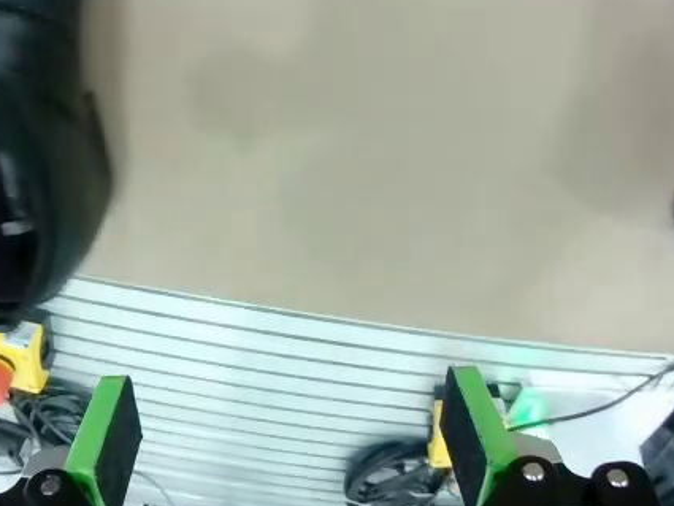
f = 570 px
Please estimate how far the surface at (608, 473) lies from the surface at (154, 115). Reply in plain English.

The surface at (154, 115) lies at a distance from the surface at (608, 473) of about 24 centimeters.

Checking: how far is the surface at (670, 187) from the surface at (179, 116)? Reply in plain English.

A string stretched from the surface at (670, 187) to the surface at (179, 116) would measure 27 centimeters.

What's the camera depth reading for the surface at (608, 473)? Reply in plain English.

The surface at (608, 473) is at a depth of 10 centimeters.

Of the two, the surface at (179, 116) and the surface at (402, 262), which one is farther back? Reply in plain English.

Between the surface at (179, 116) and the surface at (402, 262), the one lying at greater depth is the surface at (402, 262).

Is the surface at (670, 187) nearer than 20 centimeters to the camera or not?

No.

